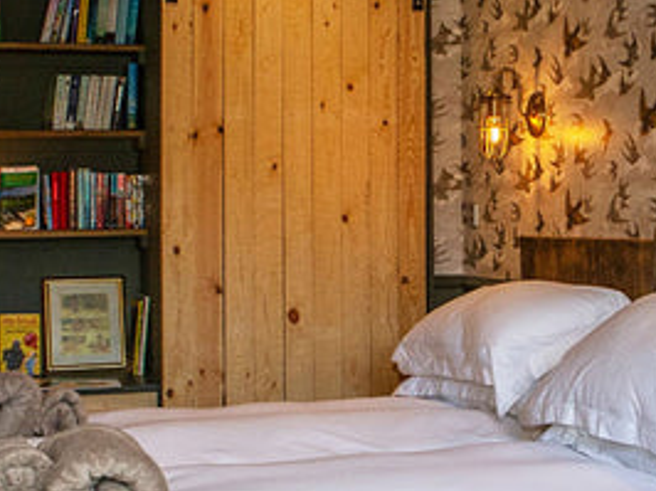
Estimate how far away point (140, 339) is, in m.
5.496
